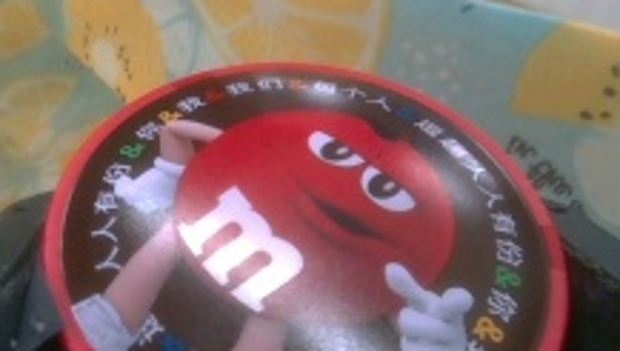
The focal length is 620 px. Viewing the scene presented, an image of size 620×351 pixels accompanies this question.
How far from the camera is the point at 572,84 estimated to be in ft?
0.345

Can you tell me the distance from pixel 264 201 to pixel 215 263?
12 millimetres

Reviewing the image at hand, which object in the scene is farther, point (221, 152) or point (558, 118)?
point (558, 118)

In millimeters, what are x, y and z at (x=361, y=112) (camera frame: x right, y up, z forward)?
(7, 9, 95)

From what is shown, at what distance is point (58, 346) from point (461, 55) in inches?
3.13

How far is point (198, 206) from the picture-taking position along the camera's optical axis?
8.0cm

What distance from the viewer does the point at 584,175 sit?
99 mm

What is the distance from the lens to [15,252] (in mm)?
73

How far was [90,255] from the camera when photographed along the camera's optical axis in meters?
0.074

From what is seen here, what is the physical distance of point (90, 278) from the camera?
72mm

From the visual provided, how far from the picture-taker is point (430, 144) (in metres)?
0.093

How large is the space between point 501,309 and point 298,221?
1.04 inches

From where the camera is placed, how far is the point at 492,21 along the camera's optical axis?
105mm

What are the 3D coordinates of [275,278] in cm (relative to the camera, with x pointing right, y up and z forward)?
(-0.4, -1.2, 7.5)

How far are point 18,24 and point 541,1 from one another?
0.150 meters

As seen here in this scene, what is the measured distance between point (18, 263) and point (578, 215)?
0.269 ft

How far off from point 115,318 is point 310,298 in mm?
23

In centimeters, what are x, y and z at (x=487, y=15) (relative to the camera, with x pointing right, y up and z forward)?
(2.8, 2.6, 10.5)

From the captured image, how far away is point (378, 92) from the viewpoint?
3.91 inches

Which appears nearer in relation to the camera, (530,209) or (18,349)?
(18,349)
